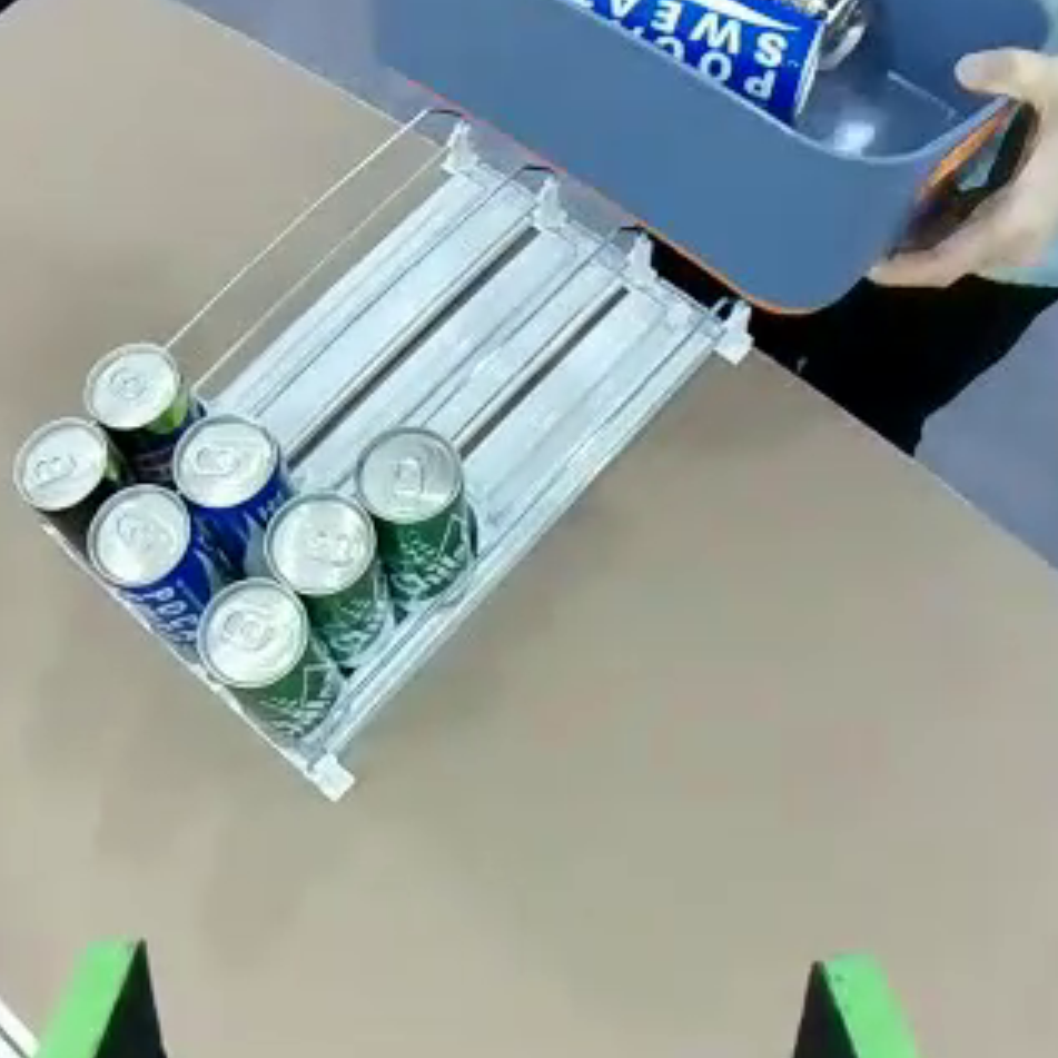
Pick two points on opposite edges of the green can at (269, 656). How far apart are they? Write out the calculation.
Physical size ≈ 4.9 cm
Edges: (234, 693), (309, 617)
Apparent size = √((309 − 234)² + (693 − 617)²) = 107 px
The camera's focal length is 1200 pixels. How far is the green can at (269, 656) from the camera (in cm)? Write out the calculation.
Distance = focal length × physical size ÷ apparent size = 1200 × 4.9 ÷ 107 = 55.0 cm
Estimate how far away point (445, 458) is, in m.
0.561
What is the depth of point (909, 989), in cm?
60.2
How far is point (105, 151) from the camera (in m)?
0.811
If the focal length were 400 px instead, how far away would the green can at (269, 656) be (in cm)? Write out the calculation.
Distance = focal length × physical size ÷ apparent size = 400 × 4.9 ÷ 107 = 18.3 cm
